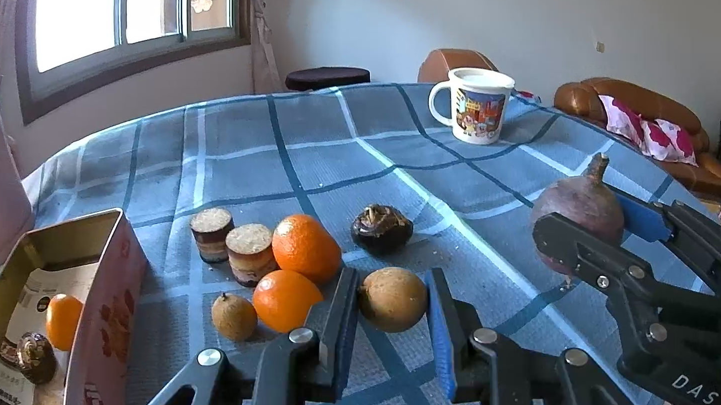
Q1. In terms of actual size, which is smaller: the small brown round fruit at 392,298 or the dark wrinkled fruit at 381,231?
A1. small brown round fruit

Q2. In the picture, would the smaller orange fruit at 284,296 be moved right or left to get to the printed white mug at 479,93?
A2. right

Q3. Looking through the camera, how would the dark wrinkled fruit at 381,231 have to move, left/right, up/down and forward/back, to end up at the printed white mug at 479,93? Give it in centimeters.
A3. 12.7 to the right; 16.4 up; 17.1 forward

